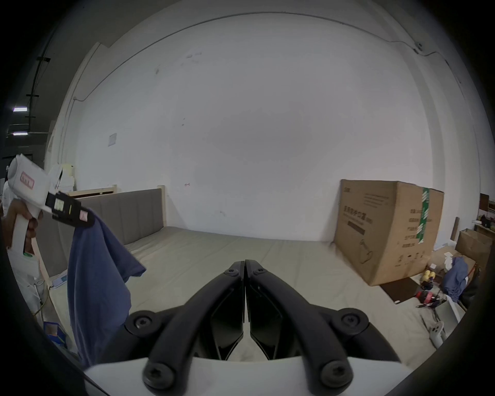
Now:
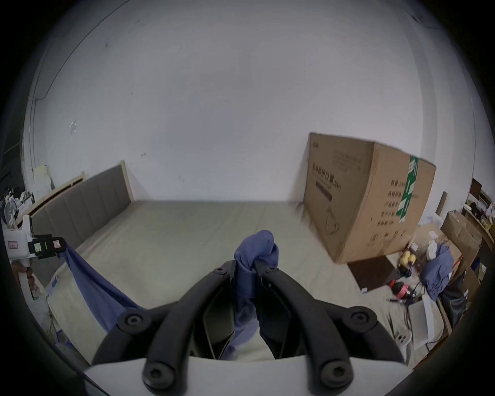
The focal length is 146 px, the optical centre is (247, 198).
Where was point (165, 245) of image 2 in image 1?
[211, 270]
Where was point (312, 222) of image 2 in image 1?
[344, 257]
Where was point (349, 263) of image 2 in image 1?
[381, 284]
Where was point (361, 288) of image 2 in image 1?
[394, 300]
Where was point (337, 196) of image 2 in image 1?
[369, 229]
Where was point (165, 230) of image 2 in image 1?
[208, 257]
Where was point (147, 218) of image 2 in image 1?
[186, 244]
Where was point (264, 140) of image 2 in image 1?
[303, 185]
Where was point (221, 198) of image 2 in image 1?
[259, 235]
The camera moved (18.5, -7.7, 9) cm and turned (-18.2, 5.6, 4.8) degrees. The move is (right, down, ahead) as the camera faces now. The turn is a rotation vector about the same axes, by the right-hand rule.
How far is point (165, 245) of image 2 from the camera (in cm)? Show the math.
In image 1: (211, 270)
Lens distortion: too large to triangulate
Depth ≈ 63.3 cm
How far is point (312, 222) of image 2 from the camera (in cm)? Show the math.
In image 1: (344, 257)
Lens distortion: too large to triangulate
Depth ≈ 80.8 cm
